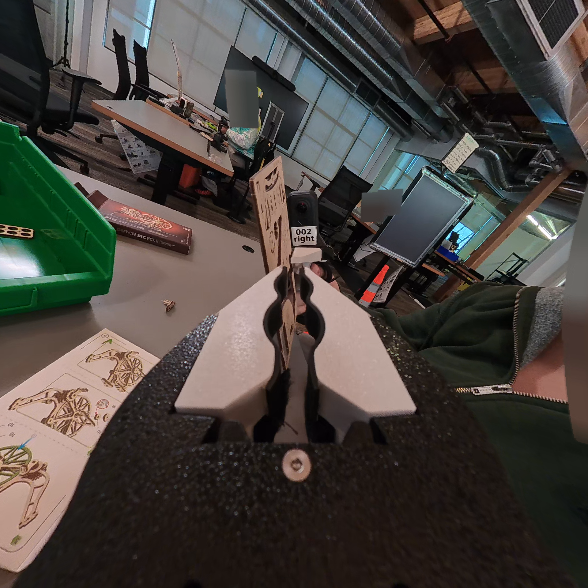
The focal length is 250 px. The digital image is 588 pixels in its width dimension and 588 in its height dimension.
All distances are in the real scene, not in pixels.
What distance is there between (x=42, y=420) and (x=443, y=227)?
1.141 meters

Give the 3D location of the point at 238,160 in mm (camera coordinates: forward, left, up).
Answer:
(2901, 650, 1576)

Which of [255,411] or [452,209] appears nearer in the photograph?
[255,411]

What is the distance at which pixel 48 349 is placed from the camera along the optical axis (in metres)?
0.240

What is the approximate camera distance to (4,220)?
338mm

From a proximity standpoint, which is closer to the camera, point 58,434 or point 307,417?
point 58,434

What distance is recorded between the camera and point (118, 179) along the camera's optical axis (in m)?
2.235

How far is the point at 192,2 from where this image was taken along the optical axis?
4.774 m

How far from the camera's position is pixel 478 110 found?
450.6cm

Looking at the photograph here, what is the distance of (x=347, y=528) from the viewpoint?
42mm

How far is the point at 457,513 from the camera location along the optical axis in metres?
0.043

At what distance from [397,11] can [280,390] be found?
6.025 m

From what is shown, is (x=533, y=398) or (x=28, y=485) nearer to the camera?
(x=28, y=485)

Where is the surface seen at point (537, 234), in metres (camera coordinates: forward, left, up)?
(4.730, -4.677, 1.148)

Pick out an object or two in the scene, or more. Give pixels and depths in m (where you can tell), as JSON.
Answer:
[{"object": "open instruction booklet", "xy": [60, 423], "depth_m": 0.192}, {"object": "green plastic bin", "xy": [73, 242], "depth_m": 0.303}, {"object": "grey table", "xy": [178, 280], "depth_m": 0.421}, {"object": "thin laser-cut wooden sheet", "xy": [272, 216], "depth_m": 0.172}, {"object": "dark brown kit box", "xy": [149, 227], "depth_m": 0.471}, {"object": "orange traffic cone", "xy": [377, 284]}]

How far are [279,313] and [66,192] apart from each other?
362mm

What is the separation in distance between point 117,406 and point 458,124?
20.977 feet

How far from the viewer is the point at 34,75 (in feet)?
4.400
